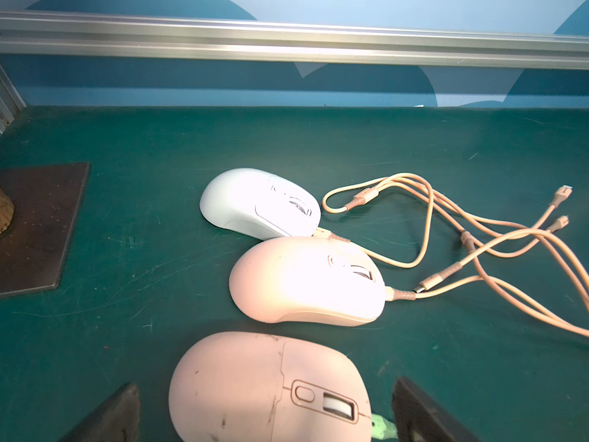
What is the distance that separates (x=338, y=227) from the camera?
0.241 metres

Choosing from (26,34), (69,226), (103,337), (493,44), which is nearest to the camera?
(103,337)

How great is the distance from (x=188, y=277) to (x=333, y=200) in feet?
0.513

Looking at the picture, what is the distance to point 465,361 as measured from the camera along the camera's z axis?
18.1 centimetres

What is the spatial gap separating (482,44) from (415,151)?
0.168 meters

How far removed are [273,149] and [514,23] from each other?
1.260 ft

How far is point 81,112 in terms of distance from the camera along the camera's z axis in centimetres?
30.4

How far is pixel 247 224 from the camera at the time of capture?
201 millimetres

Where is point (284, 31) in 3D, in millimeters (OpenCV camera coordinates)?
(-15, -210, 319)

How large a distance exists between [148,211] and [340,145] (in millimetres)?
237

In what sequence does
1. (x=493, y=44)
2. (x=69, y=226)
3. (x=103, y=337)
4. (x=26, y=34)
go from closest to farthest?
(x=103, y=337) → (x=69, y=226) → (x=26, y=34) → (x=493, y=44)

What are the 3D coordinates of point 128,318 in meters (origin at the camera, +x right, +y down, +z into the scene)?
(-0.115, 0.063, 0.158)

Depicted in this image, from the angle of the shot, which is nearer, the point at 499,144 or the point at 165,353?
the point at 165,353

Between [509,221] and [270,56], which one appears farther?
[270,56]

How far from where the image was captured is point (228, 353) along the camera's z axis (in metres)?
0.128

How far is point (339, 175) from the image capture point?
0.295 m

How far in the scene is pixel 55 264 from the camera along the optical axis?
0.172 m

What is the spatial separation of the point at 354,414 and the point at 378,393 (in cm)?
4.4

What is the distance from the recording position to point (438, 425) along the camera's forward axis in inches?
2.75

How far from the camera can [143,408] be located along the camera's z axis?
12.7 cm

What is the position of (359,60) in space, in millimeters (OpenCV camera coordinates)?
(81, -194, 357)

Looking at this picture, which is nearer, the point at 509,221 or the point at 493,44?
the point at 509,221

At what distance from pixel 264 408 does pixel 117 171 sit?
0.256 metres
